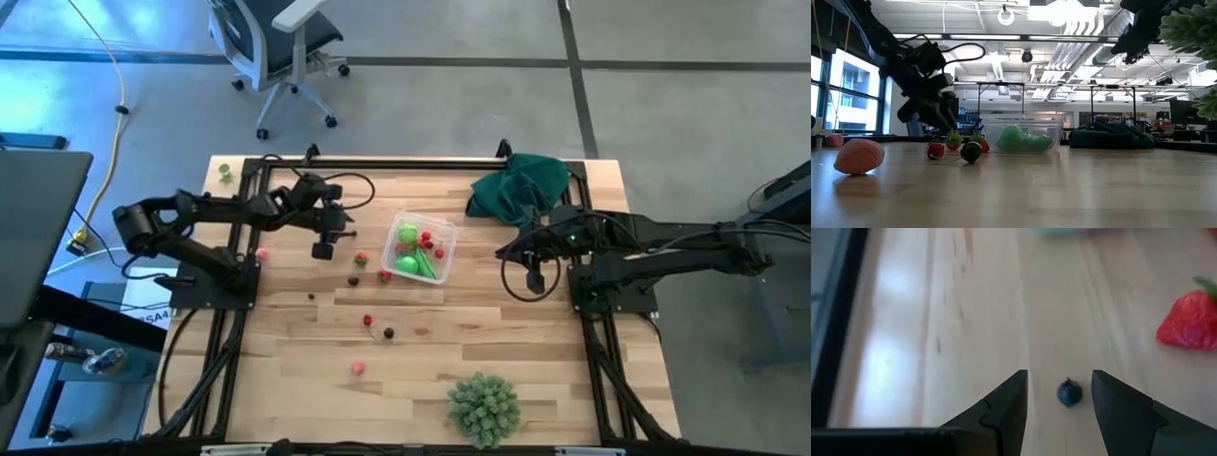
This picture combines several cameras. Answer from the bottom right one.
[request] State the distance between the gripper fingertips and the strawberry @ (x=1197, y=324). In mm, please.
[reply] Something like 72 millimeters.
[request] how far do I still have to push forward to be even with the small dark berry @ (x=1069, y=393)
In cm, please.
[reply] It's 2 centimeters.
